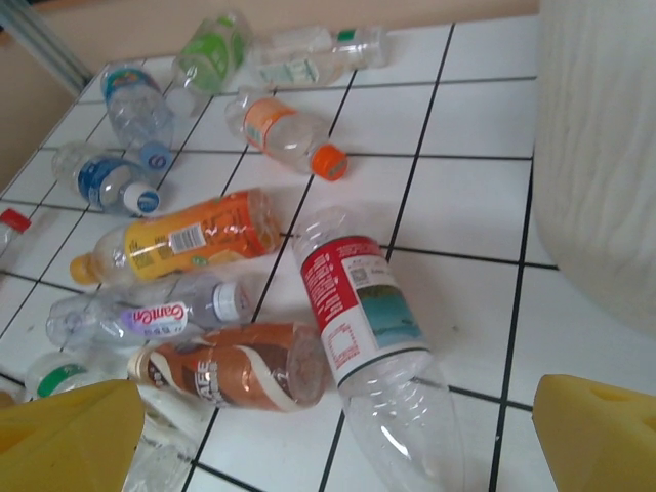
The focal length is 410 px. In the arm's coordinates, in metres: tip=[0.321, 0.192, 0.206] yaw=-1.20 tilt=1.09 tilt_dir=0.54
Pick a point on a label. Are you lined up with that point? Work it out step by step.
Label: at (365, 320)
Spot straight below the gripper: (429, 473)
Gap right in the image ≈ -0.023 m
Gap up in the image ≈ 0.080 m
Image right, in the arm's axes = (cos(yaw), sin(yaw)) = (cos(-1.20), sin(-1.20)) = (0.362, -0.932)
Image up, in the arm's axes = (-sin(yaw), cos(yaw)) = (0.932, 0.362)
Move = gap right · image right + gap up · image up = -0.023 · (0.362, -0.932) + 0.080 · (0.932, 0.362) = (0.066, 0.050) m
New position = tip + move = (0.321, 0.192) + (0.066, 0.050) = (0.387, 0.242) m
Length of the move = √(0.066² + 0.050²) = 0.083 m
Lined up (within 0.02 m)? 0.083 ≥ 0.02, so no
